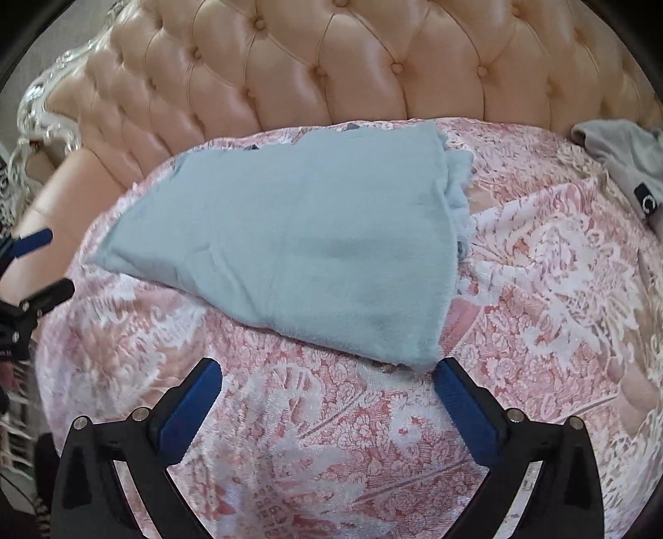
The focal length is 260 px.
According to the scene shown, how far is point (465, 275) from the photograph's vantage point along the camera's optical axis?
0.124m

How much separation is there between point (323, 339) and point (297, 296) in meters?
0.027

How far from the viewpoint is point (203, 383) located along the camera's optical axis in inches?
3.49

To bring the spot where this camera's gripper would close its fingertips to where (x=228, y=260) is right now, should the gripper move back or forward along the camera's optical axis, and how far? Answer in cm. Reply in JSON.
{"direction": "forward", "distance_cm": 3.3}

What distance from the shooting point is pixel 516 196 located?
0.144 m

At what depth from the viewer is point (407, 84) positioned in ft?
0.906

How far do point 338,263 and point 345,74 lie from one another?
331 mm

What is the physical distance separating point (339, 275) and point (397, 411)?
7.3cm

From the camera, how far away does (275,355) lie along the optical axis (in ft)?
0.441

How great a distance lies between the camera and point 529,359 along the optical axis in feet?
0.299

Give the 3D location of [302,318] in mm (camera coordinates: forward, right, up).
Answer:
(128, -13, -17)

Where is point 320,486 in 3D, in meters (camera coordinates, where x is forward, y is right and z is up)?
(0.088, -0.003, -0.091)

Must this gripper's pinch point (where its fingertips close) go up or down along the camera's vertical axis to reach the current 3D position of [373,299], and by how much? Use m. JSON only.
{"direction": "up", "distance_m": 0.029}

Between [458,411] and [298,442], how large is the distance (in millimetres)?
73

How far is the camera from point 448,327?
0.114 meters

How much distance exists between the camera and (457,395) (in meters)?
0.082

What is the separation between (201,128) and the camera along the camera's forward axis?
39.4cm

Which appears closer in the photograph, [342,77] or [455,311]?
[455,311]

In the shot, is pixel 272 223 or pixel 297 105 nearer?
pixel 272 223

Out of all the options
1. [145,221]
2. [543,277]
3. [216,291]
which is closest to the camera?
[543,277]

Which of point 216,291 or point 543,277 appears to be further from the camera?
point 216,291

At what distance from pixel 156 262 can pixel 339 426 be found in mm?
193

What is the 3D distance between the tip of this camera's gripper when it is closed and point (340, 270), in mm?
44

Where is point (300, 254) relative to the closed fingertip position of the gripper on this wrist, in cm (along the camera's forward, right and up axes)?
(1.7, -1.7, 5.4)

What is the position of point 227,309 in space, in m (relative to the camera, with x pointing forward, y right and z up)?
(0.149, -0.063, -0.015)

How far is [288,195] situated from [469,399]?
0.168 m

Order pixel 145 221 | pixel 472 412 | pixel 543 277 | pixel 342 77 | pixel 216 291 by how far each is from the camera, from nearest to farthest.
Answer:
pixel 472 412 < pixel 543 277 < pixel 216 291 < pixel 145 221 < pixel 342 77
